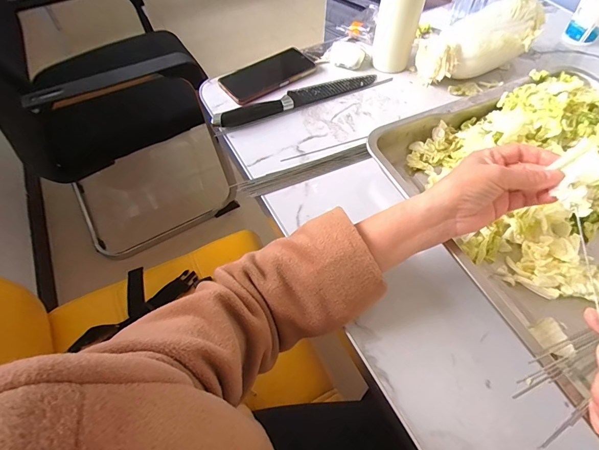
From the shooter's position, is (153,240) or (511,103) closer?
(511,103)

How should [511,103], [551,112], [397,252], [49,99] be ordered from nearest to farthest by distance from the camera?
[397,252] < [551,112] < [511,103] < [49,99]

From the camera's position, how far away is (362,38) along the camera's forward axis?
66.5 centimetres

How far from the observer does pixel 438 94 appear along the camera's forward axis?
595 millimetres

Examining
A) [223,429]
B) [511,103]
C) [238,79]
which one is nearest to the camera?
[223,429]

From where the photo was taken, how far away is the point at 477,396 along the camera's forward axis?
332 millimetres

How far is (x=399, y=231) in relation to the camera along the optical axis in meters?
0.332

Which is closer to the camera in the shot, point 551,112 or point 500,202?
point 500,202

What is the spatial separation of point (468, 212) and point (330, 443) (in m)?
0.373

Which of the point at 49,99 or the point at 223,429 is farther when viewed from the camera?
the point at 49,99

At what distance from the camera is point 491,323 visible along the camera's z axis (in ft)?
1.214

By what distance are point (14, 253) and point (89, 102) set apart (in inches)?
26.24

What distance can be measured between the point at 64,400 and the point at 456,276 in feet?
1.240

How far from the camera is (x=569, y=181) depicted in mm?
313

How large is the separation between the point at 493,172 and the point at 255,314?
254mm

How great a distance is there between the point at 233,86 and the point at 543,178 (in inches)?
18.68

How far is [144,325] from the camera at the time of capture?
0.306 meters

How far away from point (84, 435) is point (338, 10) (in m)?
1.294

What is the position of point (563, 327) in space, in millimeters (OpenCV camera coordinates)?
(280, 108, 366)

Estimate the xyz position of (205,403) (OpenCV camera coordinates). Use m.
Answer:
(-0.057, 0.109, 0.212)

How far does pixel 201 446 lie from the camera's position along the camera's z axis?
0.640 feet

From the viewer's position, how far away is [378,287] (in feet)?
1.093

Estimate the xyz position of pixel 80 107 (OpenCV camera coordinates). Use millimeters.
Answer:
(-518, -278, 818)
